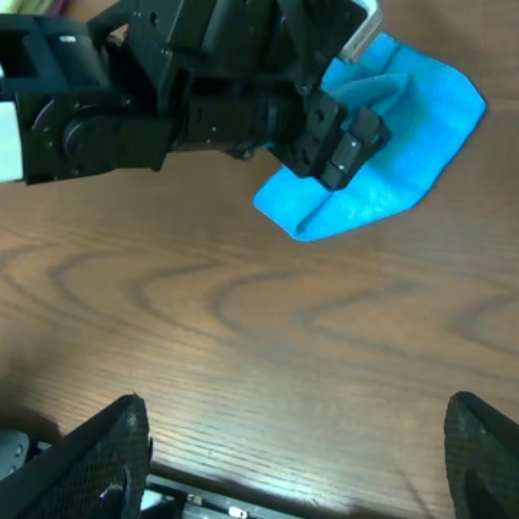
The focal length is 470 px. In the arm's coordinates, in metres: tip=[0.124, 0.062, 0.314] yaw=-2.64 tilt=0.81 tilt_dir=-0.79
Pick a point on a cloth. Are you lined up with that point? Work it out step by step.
Cloth: pixel (420, 94)
Going straight down, the gripper lands at: (402, 425)
Error right in the image: about 0.042 m
Error up in the image: about 0.314 m
Image right, in the arm's axes = (cos(yaw), sin(yaw)) = (cos(-2.64), sin(-2.64)) = (-0.877, -0.481)
Image up, in the arm's axes = (-sin(yaw), cos(yaw)) = (0.481, -0.877)
Move = error right * image right + error up * image up = 0.042 * (-0.877, -0.481) + 0.314 * (0.481, -0.877) = (0.114, -0.296) m
Goal = tip + move = (0.124, 0.062) + (0.114, -0.296) = (0.238, -0.234) m
Length of the move = sqrt(0.114^2 + (-0.296)^2) = 0.317 m
Lined up (within 0.02 m)? 0.317 >= 0.02, so no
